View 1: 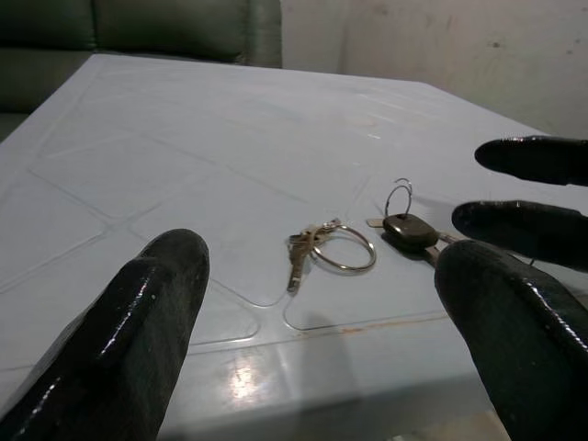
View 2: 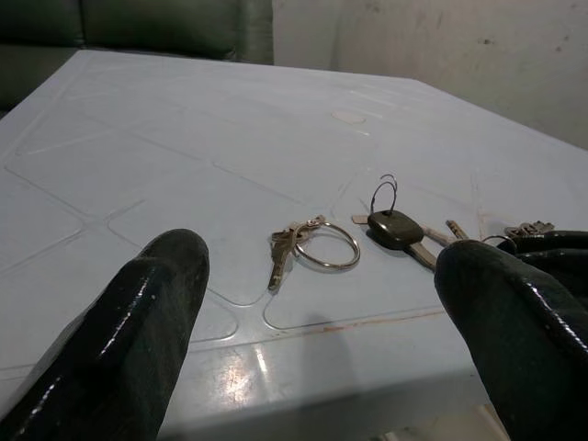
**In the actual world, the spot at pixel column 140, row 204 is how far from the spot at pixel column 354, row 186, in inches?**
6.3

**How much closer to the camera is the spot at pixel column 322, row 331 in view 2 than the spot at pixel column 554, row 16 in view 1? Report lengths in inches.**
27.6

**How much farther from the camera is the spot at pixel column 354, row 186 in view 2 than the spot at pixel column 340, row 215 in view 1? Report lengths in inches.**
1.7

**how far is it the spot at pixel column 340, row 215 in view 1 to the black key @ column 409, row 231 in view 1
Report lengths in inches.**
1.9

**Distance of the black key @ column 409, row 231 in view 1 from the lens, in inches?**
9.2

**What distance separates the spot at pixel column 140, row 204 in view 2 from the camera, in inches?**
9.2

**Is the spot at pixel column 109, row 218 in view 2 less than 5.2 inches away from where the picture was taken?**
No

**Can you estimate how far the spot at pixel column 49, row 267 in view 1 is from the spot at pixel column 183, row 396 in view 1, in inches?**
3.9

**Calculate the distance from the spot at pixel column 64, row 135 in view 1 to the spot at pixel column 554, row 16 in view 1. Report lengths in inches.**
40.9

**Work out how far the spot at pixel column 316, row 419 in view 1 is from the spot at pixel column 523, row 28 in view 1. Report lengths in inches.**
43.7

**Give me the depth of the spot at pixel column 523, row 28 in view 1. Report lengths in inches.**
36.5

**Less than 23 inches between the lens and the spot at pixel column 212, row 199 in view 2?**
Yes

